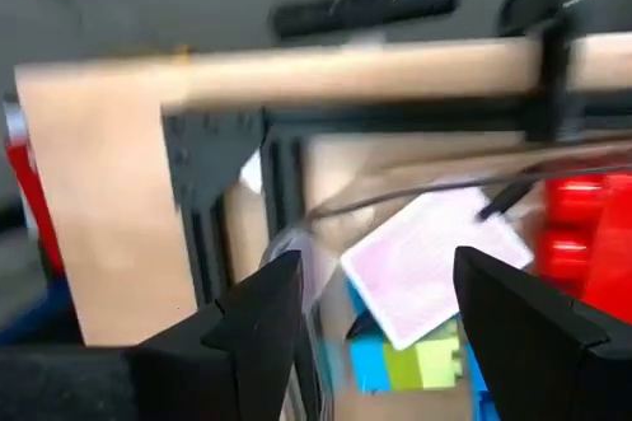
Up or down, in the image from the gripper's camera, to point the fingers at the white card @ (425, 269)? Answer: down
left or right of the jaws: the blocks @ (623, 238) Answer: right
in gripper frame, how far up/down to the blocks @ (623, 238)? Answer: down: 1.3 inches
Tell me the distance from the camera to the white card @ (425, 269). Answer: 9.2 inches
